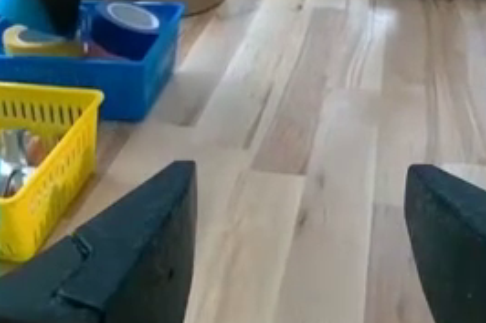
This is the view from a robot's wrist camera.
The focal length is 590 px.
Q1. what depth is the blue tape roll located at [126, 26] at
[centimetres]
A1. Somewhere near 45.3 cm.

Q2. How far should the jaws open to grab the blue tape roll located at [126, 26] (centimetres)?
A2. That'd be about 5.0 cm.

